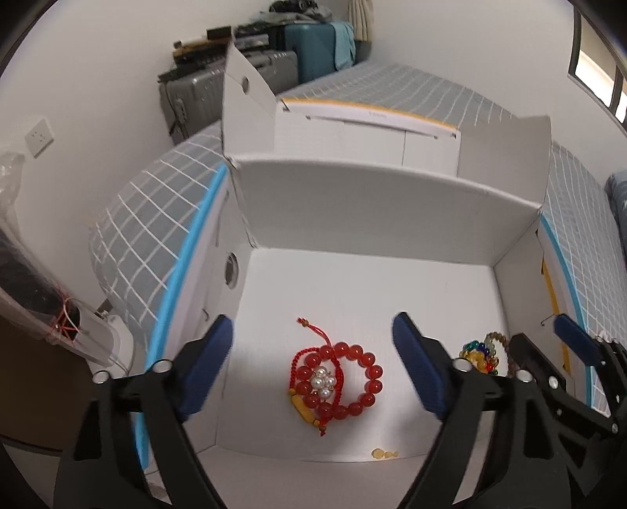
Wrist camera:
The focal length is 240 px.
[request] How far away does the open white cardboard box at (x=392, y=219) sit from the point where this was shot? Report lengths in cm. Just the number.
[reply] 22.4
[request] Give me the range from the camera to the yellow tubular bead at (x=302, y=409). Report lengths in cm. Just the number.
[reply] 17.6
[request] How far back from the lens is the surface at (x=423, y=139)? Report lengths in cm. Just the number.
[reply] 36.2
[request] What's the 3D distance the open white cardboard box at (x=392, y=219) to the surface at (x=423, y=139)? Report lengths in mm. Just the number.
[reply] 254
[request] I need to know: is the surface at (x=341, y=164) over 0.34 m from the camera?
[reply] no
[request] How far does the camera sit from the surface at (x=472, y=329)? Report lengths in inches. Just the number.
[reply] 8.7
